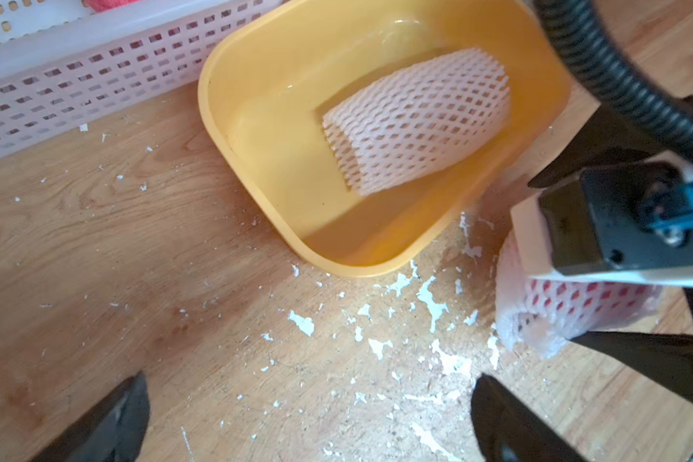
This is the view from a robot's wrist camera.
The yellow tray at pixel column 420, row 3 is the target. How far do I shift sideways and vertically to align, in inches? 3.8 right and 4.2 up
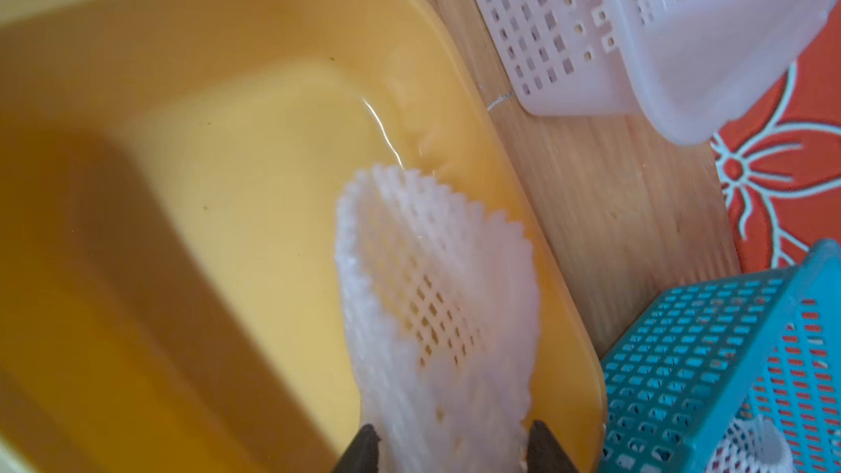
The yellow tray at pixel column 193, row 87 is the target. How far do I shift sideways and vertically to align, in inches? 4.2 left and 3.1 up
